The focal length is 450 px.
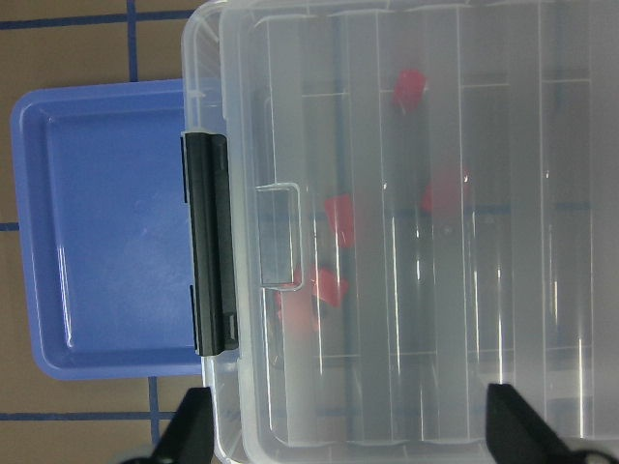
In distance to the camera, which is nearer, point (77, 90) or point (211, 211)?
point (211, 211)

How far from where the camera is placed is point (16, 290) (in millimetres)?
536

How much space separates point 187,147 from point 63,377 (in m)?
0.36

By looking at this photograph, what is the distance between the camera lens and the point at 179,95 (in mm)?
490

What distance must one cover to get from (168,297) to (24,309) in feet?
0.58

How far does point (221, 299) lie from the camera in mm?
344

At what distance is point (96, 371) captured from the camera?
52.2 centimetres

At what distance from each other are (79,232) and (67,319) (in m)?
0.11

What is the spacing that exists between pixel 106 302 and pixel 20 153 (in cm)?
19.3

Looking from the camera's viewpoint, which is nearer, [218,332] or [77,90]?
[218,332]

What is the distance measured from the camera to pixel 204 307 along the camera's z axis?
0.34 meters

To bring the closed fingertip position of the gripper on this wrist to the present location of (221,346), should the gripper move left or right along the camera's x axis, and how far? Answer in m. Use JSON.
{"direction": "left", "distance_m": 0.083}

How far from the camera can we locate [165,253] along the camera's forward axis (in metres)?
0.53

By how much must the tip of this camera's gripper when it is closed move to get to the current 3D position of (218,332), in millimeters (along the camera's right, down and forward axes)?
(-85, 18, 180)

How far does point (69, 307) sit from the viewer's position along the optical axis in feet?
1.76

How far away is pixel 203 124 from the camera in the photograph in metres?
0.33

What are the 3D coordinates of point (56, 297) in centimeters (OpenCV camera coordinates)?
(-30.6, 7.9, 53.1)

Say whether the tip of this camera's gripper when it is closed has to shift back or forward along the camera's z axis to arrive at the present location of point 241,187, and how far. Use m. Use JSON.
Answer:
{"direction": "forward", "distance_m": 0.192}

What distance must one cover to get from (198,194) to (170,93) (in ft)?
0.70

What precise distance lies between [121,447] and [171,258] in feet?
0.81

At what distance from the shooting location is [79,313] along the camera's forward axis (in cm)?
53.6

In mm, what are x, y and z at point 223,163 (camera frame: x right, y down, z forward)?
(-68, -51, 339)

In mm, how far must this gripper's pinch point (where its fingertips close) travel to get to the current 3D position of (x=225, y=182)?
218

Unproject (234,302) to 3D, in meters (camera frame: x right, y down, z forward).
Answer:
(-0.062, 0.055, 0.348)
